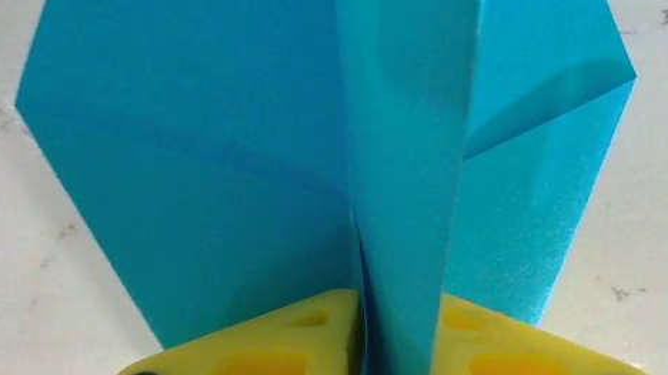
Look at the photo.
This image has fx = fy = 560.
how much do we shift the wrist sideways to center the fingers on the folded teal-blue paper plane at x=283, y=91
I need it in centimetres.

Left 1.7 cm.

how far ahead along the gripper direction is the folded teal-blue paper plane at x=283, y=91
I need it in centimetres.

~1.4 cm.

